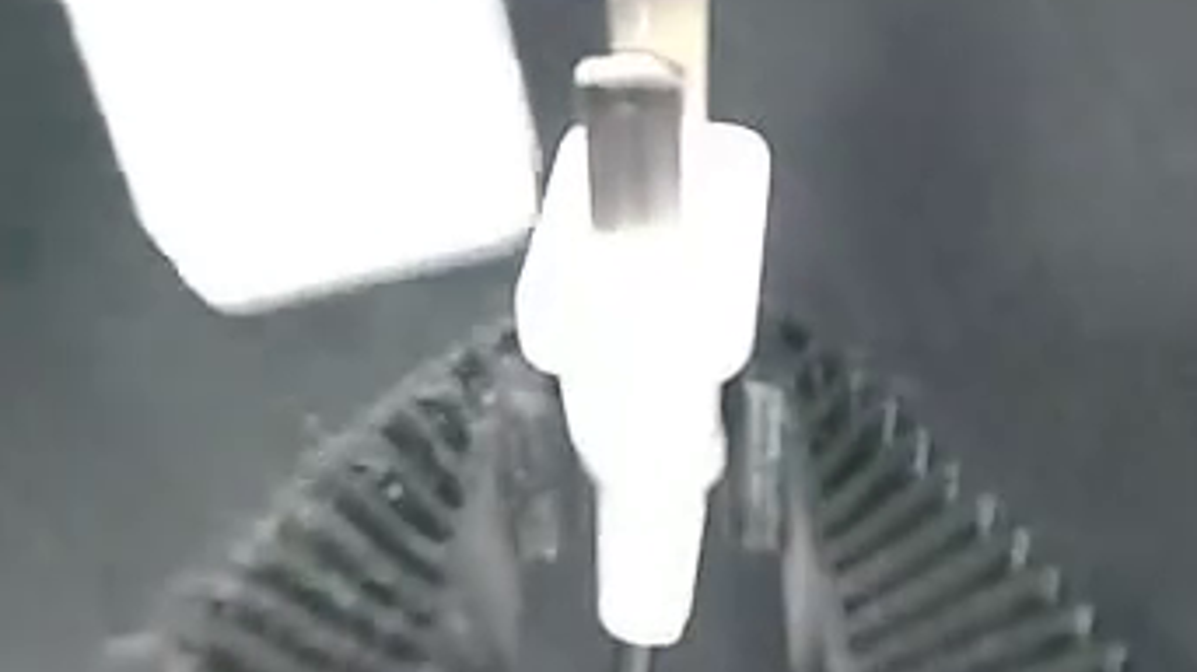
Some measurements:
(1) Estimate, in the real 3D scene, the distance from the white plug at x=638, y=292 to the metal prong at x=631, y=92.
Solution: The distance is about 0.015 m.
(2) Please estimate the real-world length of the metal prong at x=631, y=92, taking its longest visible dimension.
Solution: I'd say 0.013 m.
